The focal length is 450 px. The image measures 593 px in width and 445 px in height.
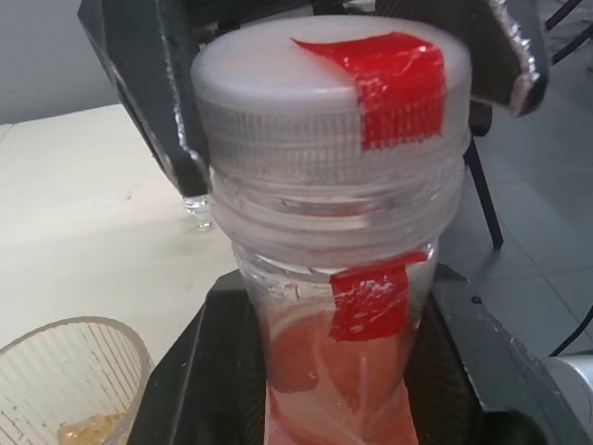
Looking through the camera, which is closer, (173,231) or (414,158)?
(414,158)

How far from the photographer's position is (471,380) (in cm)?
5.7

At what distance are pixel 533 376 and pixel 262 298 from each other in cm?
3.8

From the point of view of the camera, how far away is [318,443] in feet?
0.263

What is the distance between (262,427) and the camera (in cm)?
6.8

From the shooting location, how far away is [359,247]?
0.186ft

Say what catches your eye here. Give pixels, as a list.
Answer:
- glass [41,416]

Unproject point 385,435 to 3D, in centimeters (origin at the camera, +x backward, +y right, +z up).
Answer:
(-7.9, 1.6, -3.7)

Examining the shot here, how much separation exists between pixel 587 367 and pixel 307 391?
0.314 m

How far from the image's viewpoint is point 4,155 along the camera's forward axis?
1.717 ft

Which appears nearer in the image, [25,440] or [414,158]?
[414,158]

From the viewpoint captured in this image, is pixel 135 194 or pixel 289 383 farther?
pixel 135 194

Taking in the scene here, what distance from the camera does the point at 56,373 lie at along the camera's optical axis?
18.1 centimetres

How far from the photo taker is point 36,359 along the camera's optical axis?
0.175 metres

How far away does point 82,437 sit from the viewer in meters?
0.185

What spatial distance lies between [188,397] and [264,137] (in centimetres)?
3.5

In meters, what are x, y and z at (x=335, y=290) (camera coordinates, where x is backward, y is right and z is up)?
(-0.060, 0.005, -0.009)

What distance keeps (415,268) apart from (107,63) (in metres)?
0.050
